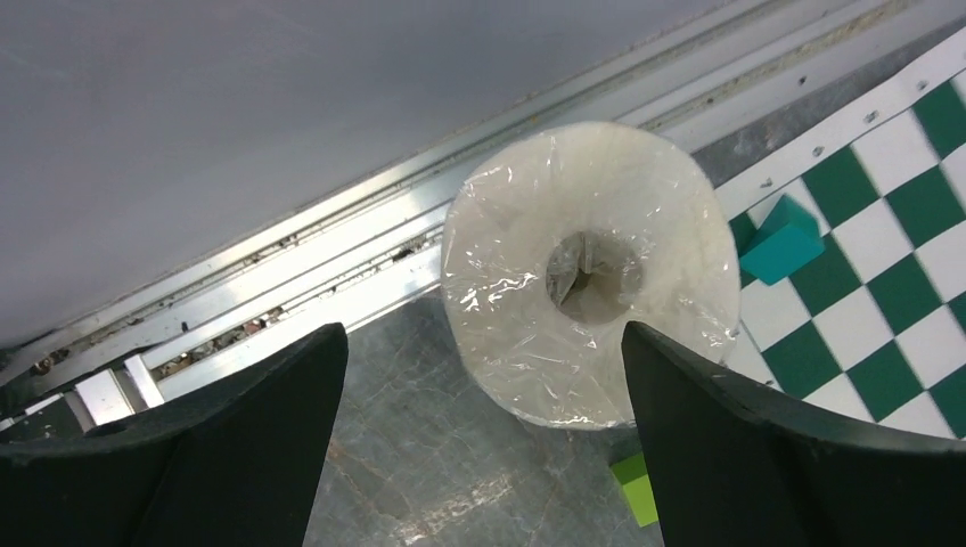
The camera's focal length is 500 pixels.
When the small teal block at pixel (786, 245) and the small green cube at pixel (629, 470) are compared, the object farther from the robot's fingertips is the small teal block.
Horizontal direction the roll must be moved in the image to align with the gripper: left.
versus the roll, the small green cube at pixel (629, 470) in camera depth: farther
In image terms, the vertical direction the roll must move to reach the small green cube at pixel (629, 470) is down.
